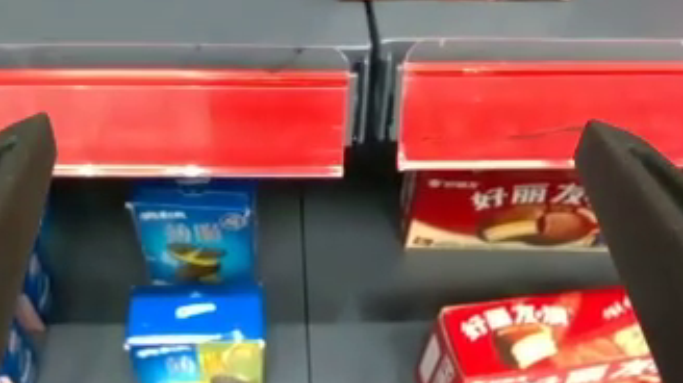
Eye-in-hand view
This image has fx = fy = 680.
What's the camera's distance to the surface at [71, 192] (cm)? 62.8 cm
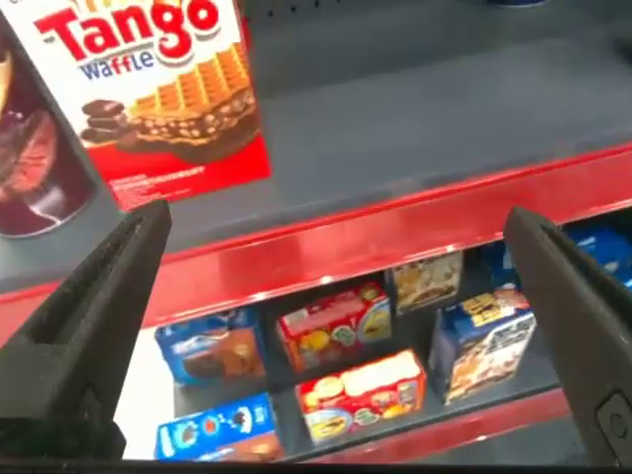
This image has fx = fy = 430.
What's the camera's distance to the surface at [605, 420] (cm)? 8.4 cm
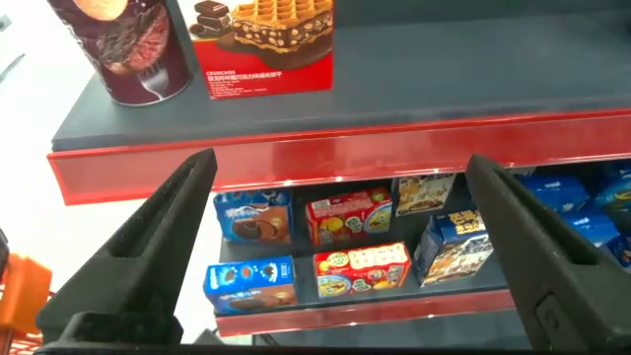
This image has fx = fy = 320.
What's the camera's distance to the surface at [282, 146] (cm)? 20.2 cm
